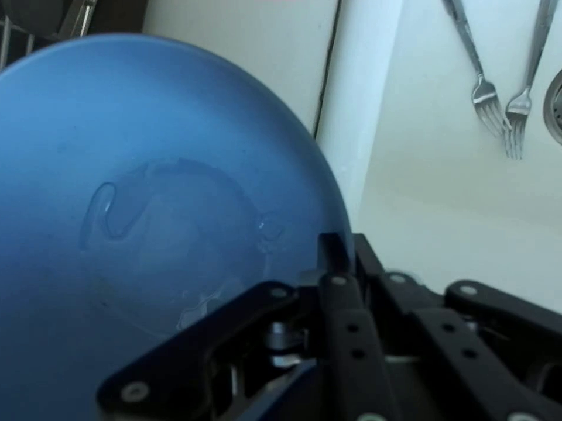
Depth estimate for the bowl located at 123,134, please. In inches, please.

About 7.8 in

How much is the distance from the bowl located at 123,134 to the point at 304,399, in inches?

About 6.2 in

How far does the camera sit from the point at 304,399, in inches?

About 3.3 in

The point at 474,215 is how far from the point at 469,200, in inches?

About 0.8 in

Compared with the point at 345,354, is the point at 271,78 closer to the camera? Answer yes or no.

No

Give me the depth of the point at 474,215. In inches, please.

About 20.8 in

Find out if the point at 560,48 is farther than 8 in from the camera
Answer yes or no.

Yes

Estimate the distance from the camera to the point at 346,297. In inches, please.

About 4.7 in

